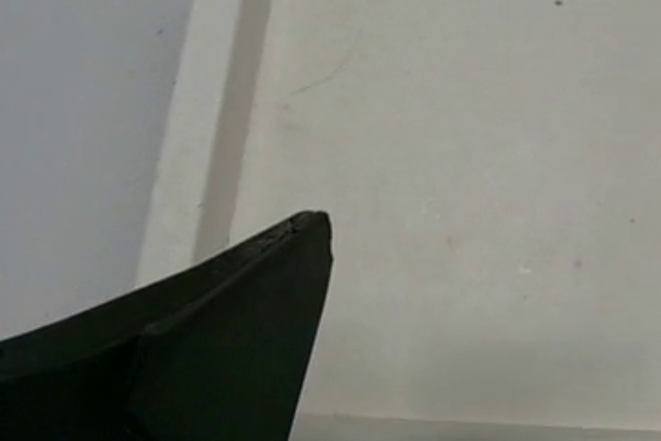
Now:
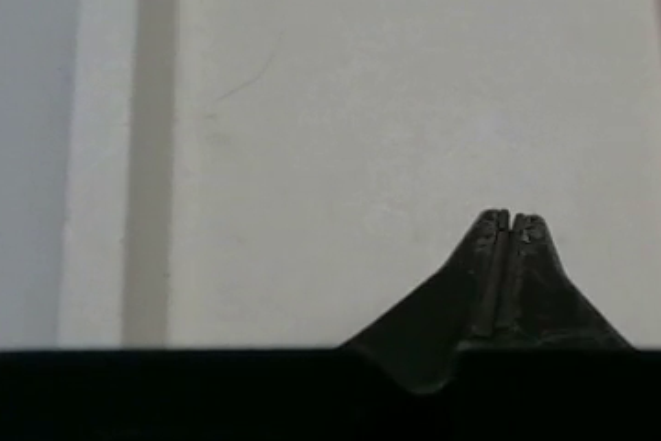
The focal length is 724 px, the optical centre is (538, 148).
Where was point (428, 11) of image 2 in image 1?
[490, 40]
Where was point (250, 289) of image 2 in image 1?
hidden
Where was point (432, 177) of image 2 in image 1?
[469, 188]
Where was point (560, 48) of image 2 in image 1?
[604, 91]
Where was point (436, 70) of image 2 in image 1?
[488, 93]
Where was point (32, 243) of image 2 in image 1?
[94, 192]
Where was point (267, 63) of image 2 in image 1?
[340, 64]
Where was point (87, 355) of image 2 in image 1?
on the gripper
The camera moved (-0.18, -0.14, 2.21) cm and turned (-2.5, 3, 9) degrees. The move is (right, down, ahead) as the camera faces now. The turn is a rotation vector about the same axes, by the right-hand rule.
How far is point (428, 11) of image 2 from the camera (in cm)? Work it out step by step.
Match in image 1: (490, 40)
Lens distortion: small
Without the rotation = (490, 40) rotated by (2.5, -3, -9) degrees = (432, 19)
Disparity in y = 19 − 11 = 8 px, too small to triangulate
Depth ≈ 25.0 cm
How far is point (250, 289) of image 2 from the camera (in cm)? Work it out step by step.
Match in image 1: hidden, so can't triangulate
Depth ≈ 21.3 cm
